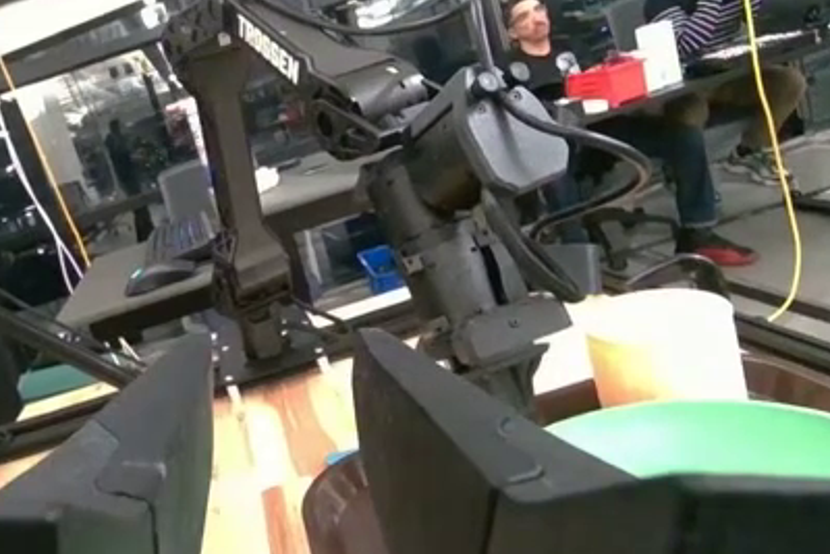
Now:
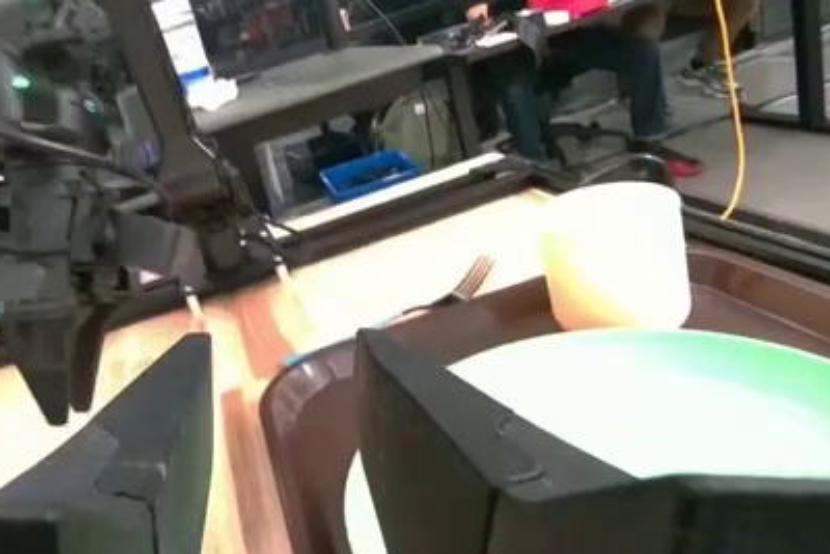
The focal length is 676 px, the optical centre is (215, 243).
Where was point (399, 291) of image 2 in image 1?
hidden
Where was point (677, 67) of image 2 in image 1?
[723, 154]
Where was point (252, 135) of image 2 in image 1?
[294, 223]
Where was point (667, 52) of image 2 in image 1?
[711, 140]
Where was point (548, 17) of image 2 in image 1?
[587, 106]
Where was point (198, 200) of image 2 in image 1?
[241, 290]
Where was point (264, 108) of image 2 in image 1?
[305, 197]
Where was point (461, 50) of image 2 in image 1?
hidden
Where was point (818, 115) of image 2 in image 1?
out of view
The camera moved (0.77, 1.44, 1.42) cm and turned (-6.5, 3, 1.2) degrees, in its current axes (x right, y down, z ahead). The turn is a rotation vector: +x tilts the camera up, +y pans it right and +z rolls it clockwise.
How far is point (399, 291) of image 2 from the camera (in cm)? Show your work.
Match in image 1: hidden, so can't triangulate
Depth by eye ≈ 65.0 cm
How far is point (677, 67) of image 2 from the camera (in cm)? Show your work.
Match in image 1: (723, 154)
Lens distortion: small
With the camera's turn undone = (723, 154) rotated by (6.5, -3, -1.2) degrees = (677, 69)
Parallax in y = 69 - 67 = 2 px, too small to triangulate
Depth by eye ≈ 316.2 cm
